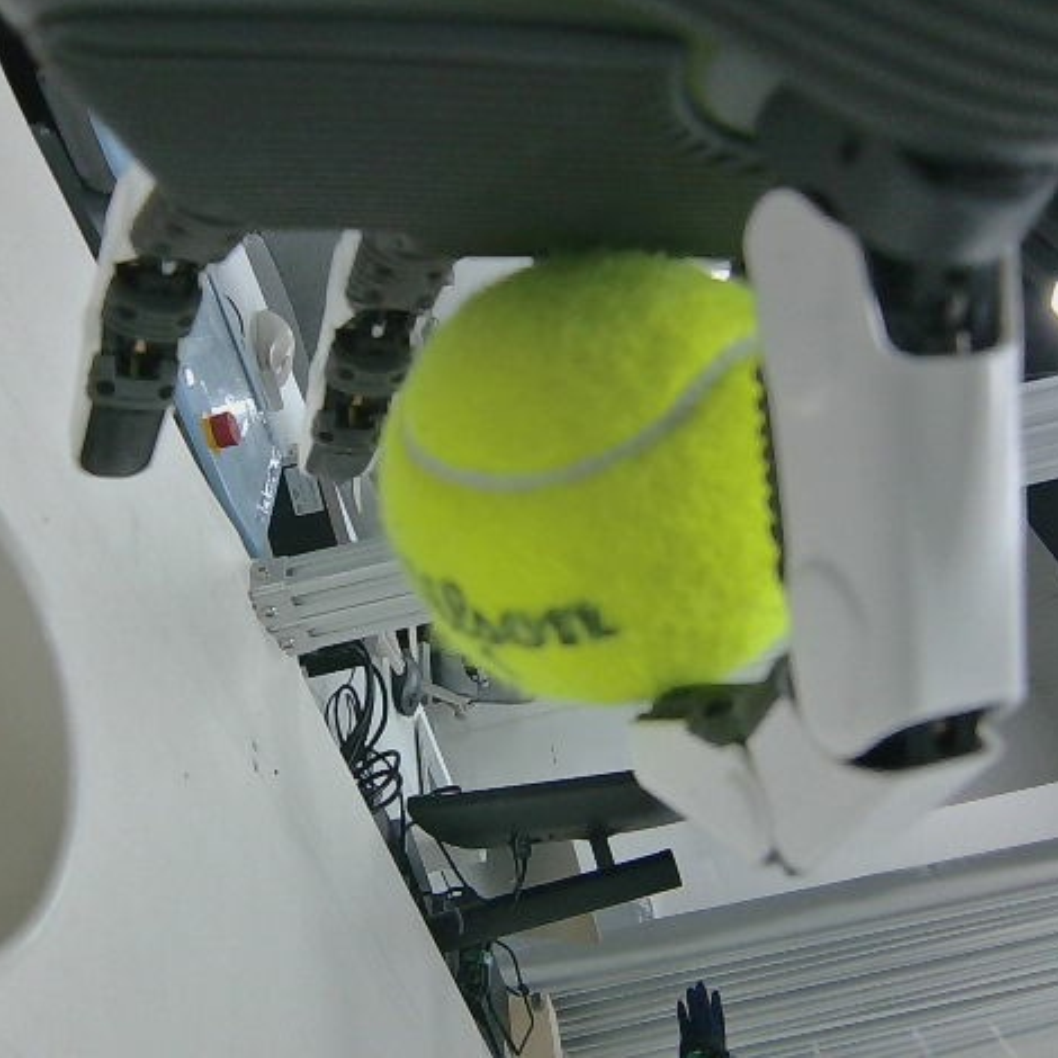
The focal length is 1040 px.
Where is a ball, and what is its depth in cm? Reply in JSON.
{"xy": [577, 455], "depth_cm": 10.6}
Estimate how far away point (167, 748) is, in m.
0.510
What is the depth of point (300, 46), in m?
0.078
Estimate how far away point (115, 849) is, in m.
0.428
